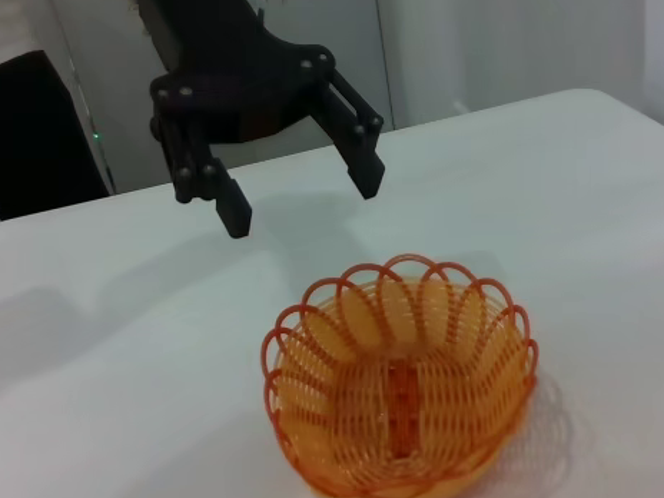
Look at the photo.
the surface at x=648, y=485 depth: 0.417 m.
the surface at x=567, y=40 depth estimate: 1.083 m.
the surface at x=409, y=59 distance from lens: 1.811 m.
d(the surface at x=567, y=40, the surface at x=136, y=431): 0.794 m.
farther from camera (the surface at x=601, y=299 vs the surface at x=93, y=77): The surface at x=93, y=77.
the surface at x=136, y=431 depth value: 0.503 m.
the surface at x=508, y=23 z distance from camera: 1.261 m.
